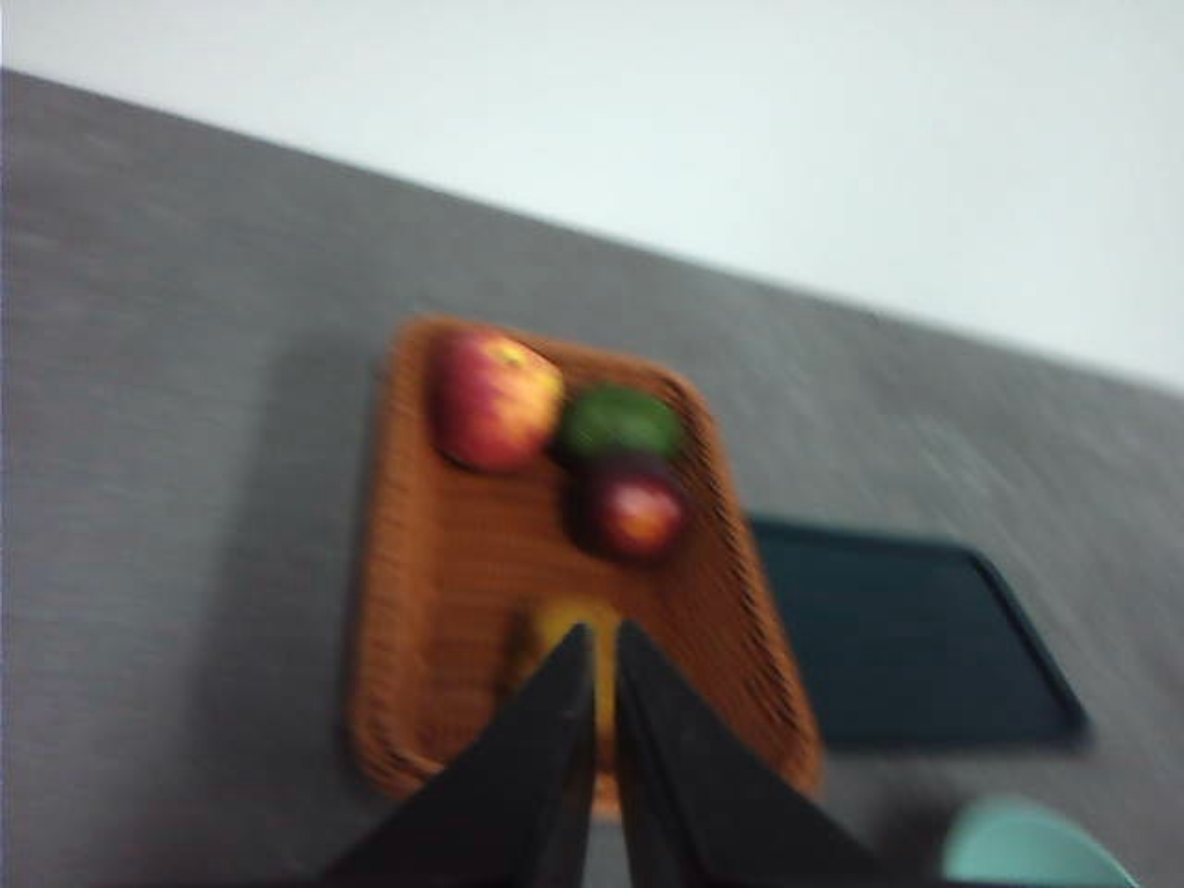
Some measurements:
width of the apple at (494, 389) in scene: 7 cm.
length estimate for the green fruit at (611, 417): 7 cm.
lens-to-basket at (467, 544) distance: 44 cm.
